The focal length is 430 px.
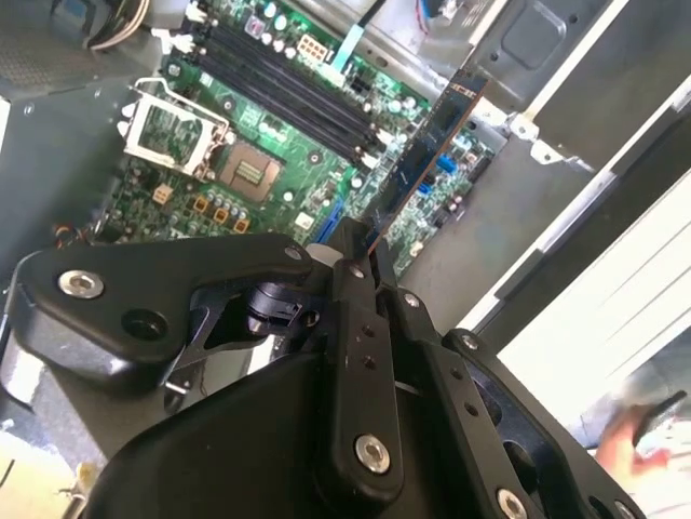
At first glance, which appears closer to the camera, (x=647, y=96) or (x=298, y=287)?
(x=298, y=287)

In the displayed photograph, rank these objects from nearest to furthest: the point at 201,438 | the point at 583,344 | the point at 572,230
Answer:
the point at 201,438 → the point at 572,230 → the point at 583,344

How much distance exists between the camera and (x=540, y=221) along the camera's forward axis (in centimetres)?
24.9

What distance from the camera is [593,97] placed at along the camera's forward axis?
264 millimetres

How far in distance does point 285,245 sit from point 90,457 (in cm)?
6.5

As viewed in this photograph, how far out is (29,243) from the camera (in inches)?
10.67

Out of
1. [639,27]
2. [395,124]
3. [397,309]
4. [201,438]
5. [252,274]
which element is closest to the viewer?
[201,438]

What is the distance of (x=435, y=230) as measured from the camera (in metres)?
0.365

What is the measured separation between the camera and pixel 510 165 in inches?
12.32

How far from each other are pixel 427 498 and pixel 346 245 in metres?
0.085

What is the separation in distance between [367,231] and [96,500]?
0.373 feet

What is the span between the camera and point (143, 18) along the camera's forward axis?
293 mm

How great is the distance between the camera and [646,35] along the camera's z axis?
246mm

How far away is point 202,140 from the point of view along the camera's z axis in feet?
1.071

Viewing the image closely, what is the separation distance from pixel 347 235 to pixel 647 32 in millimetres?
237

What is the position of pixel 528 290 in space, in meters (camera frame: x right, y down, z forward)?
(0.092, 0.016, 0.212)

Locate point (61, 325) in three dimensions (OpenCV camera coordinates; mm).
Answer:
(-42, 10, 63)

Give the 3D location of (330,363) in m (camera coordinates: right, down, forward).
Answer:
(-0.003, 0.020, 0.082)

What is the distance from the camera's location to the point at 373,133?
0.316 meters

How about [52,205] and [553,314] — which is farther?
[52,205]

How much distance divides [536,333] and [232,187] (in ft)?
0.814

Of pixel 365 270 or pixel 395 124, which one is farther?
pixel 395 124

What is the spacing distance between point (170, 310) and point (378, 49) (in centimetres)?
29.0
